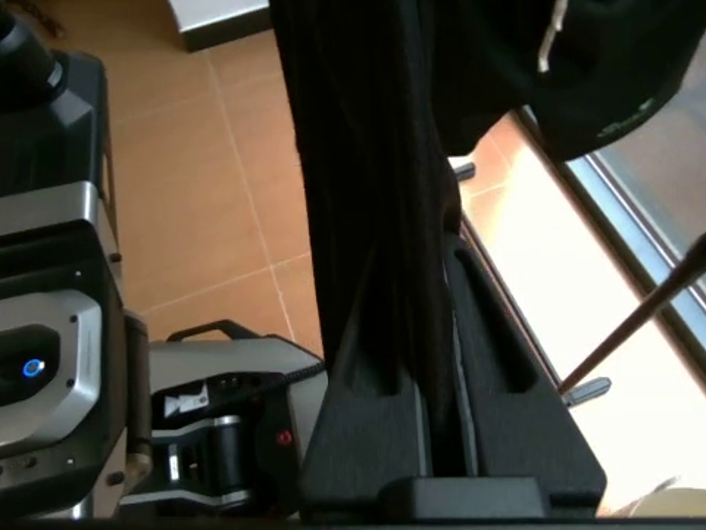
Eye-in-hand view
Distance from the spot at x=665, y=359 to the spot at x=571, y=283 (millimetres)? 287 millimetres
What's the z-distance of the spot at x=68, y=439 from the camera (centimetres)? 41.2 centimetres
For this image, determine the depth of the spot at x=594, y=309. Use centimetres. 119.3 centimetres
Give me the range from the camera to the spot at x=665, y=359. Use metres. 1.116 metres
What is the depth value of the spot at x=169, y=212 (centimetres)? 153.7 centimetres
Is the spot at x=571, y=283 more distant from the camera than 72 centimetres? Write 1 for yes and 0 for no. 1
